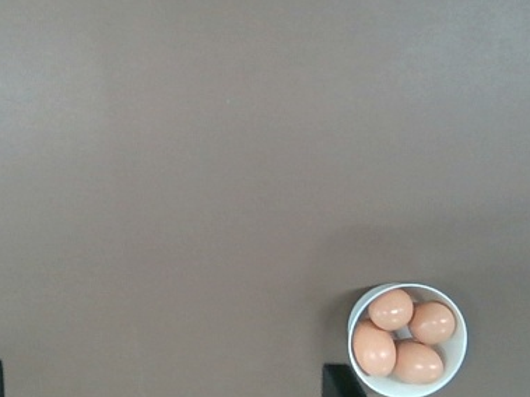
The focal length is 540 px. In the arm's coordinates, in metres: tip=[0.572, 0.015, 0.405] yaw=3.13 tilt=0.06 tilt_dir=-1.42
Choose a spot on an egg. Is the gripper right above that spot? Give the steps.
Egg: pixel (372, 344)
Where the gripper would land: (193, 214)
Offset right in the image: about 0.175 m
Offset up in the image: about -0.126 m
Image right, in the arm's axes = (cos(yaw), sin(yaw)) = (cos(3.13), sin(3.13)) = (-1.000, 0.012)
Image up, in the arm's axes = (-sin(yaw), cos(yaw)) = (-0.012, -1.000)
Move = offset right * image right + offset up * image up = 0.175 * (-1.000, 0.012) + (-0.126) * (-0.012, -1.000) = (-0.173, 0.128) m
New position = tip + move = (0.572, 0.015) + (-0.173, 0.128) = (0.399, 0.143) m
Distance to move = sqrt((-0.173)^2 + 0.128^2) = 0.215 m
Lined up (within 0.02 m)? 0.215 >= 0.02, so no
